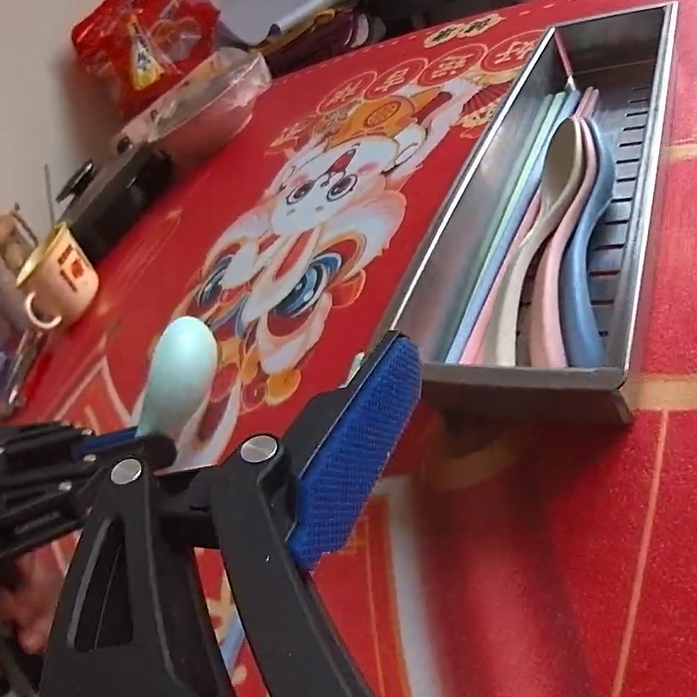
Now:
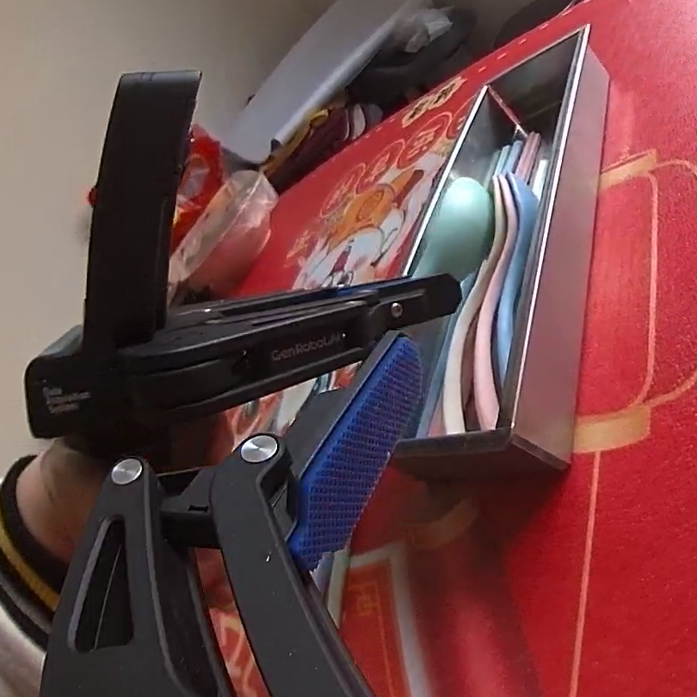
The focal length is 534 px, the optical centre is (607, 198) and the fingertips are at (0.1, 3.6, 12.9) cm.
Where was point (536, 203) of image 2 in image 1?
[612, 155]
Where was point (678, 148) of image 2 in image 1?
out of view
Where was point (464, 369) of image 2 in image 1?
[523, 304]
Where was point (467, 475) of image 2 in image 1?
[509, 415]
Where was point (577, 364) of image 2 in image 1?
[647, 321]
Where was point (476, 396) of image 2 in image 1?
[538, 332]
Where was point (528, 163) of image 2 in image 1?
[588, 114]
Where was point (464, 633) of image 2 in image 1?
[486, 588]
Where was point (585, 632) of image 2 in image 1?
[643, 594]
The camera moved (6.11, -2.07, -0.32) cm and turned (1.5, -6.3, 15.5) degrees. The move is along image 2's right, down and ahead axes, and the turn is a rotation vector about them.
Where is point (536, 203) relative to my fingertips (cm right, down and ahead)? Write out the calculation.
Match in image 1: (612, 155)
Lens distortion: small
Corrected for the turn = (612, 155) rotated by (-1.5, 6.3, -15.5) degrees = (660, 161)
Disparity in x = 660 - 536 = 124 px
Pixels from centre = 660 - 607 = 53 px
Depth = (focal length * move right - pixels from centre * move ahead) / disparity = (534 * 6.11 - 53 * (-0.32)) / 124 = (3262.74 - (-16.96)) / 124 = 3279.7 / 124 = 26.4 cm
Right of the camera = (x - centre x) * depth / focal length = (536 - 607) * 26.4 / 534 = -3.5 cm
Down from the camera = (y - centre y) * depth / focal length = (203 - 198) * 26.4 / 534 = 0.2 cm
From the fingertips = (right, down, depth) - fingertips = (-3.5, 0.2, 26.4) - (0.1, 3.6, 12.9) = (-3.6, -3.4, 13.5) cm
Would closing now pinch that exact spot? no
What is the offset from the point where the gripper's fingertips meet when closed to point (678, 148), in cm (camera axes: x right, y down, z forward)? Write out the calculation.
Match in image 1: out of view, so can't triangulate
Estimated depth ≈ 26.8 cm
Right of the camera = (x - centre x) * depth / focal length = (678 - 607) * 26.8 / 534 = 3.6 cm
Down from the camera = (y - centre y) * depth / focal length = (148 - 198) * 26.8 / 534 = -2.5 cm
From the fingertips = (right, down, depth) - fingertips = (3.6, -2.5, 26.8) - (0.1, 3.6, 12.9) = (3.5, -6.1, 13.9) cm
Would closing now pinch that exact spot? no
